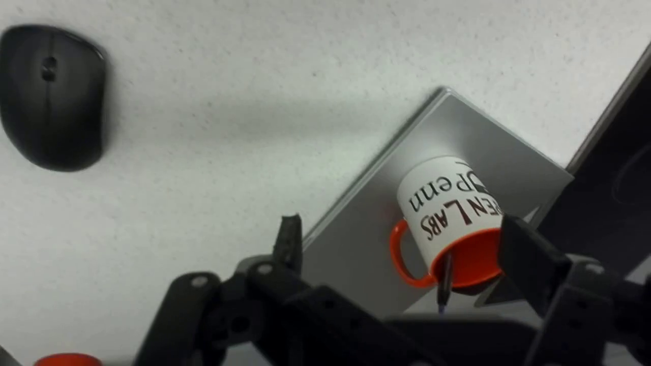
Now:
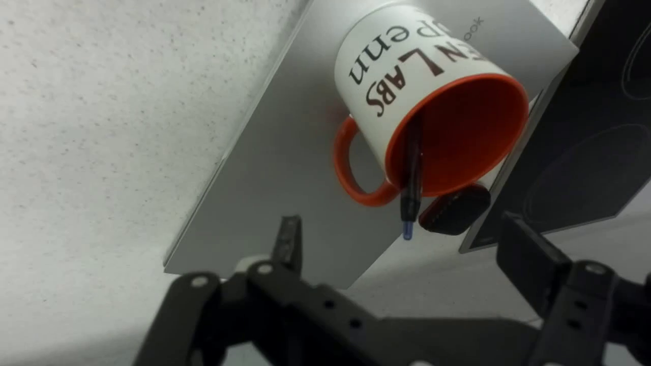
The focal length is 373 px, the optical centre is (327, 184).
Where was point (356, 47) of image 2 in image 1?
[415, 184]
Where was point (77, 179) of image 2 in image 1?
[214, 243]
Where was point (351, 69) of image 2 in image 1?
[410, 198]
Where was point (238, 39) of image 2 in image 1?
[337, 168]
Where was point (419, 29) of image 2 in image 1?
[458, 183]
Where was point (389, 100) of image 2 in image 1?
[436, 232]
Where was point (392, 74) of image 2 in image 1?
[439, 215]
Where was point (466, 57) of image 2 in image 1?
[486, 212]
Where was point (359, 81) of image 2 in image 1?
[416, 209]
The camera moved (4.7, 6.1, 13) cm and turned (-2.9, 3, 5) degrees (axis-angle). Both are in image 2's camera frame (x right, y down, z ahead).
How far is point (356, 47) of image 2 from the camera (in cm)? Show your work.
Match in image 1: (415, 184)
Lens distortion: small
With the camera's turn undone = (415, 184) rotated by (2.9, -3, -5) degrees = (394, 158)
Parallax in y = 158 - 47 = 111 px
Pixels from centre = 158 - 184 = -26 px
Depth = (focal length · move down - pixels from centre · move ahead) / parallax = (373 · 6.1 - (-26) · 13) / 111 = (2275.3 - (-338)) / 111 = 2613.3 / 111 = 23.5 cm
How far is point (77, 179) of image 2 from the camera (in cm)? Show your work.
Match in image 1: (214, 243)
Lens distortion: small
With the camera's turn undone = (214, 243) rotated by (2.9, -3, -5) degrees = (198, 235)
Parallax in x = 198 - 77 = 121 px
Pixels from centre = 198 - 327 = -129 px
Depth = (focal length · move right - pixels from centre · move ahead) / parallax = (373 · 4.7 - (-129) · 13) / 121 = (1753.1 - (-1677)) / 121 = 3430.1 / 121 = 28.3 cm
